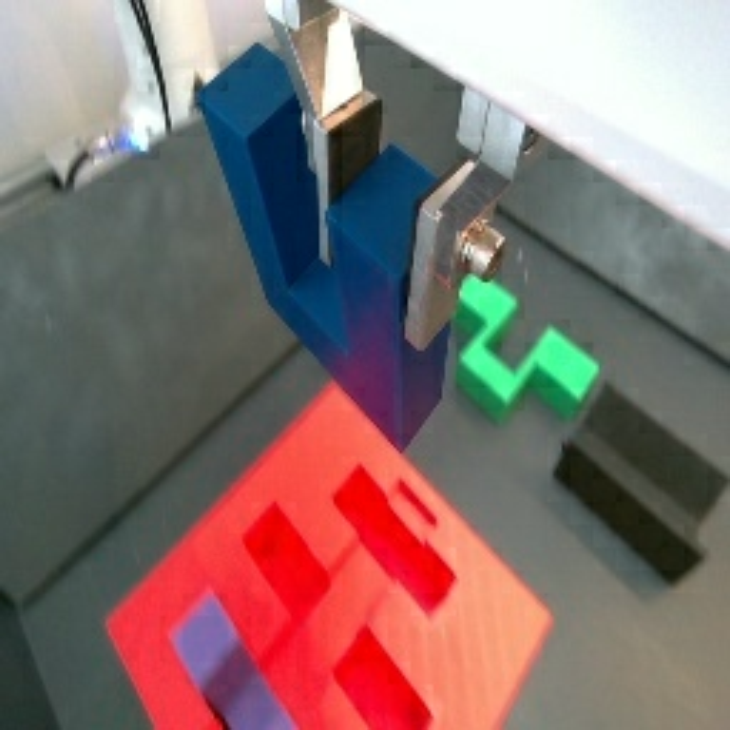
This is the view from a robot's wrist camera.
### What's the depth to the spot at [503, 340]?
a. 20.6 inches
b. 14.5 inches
a. 20.6 inches

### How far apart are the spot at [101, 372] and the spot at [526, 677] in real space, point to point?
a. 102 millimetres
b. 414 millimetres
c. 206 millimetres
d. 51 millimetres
b. 414 millimetres

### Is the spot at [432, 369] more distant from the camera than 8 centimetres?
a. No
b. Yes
b. Yes

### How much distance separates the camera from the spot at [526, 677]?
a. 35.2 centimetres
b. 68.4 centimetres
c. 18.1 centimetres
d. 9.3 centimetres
a. 35.2 centimetres

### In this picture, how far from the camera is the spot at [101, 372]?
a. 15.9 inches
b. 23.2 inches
a. 15.9 inches

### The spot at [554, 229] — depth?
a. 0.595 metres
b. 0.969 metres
a. 0.595 metres

